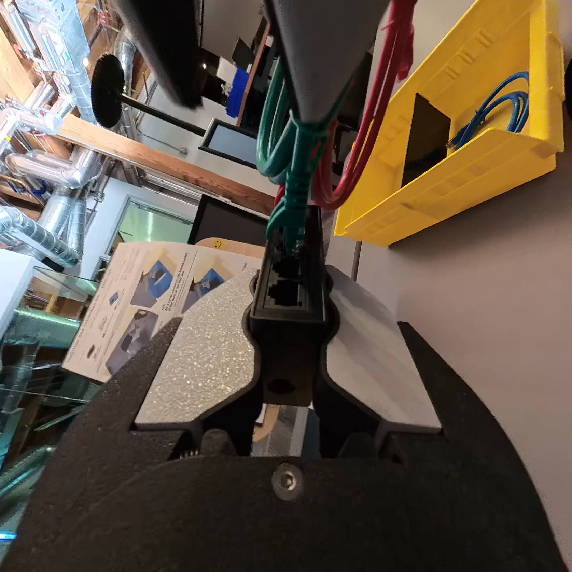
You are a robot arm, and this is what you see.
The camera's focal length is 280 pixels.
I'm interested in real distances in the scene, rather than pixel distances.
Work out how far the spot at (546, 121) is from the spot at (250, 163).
33.6 in.
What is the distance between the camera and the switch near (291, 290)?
3.8 in.
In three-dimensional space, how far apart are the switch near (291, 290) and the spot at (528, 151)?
12.2 in.
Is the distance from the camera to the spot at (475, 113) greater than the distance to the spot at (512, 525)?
Yes.
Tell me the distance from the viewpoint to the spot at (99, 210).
150.8 in.
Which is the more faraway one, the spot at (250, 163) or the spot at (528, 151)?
The spot at (250, 163).
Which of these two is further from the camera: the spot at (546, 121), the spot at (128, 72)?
The spot at (128, 72).
